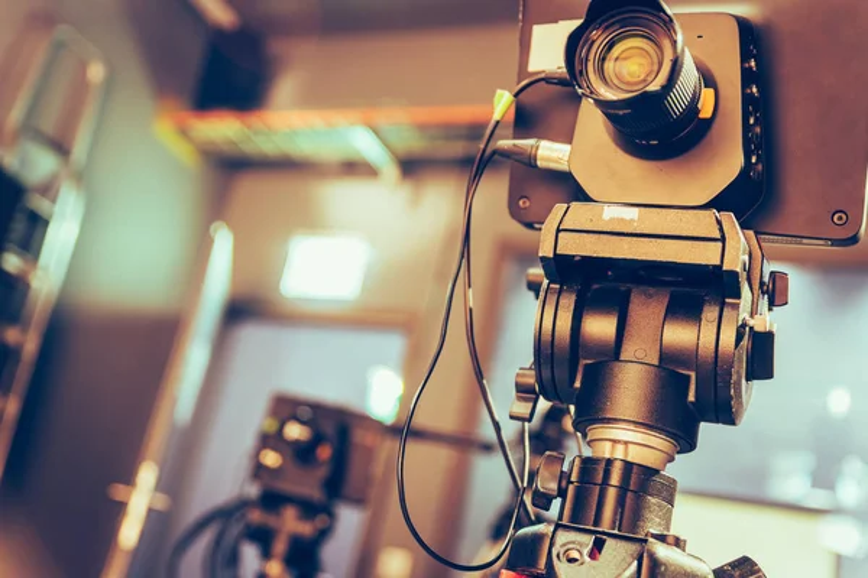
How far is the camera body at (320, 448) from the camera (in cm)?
199.6
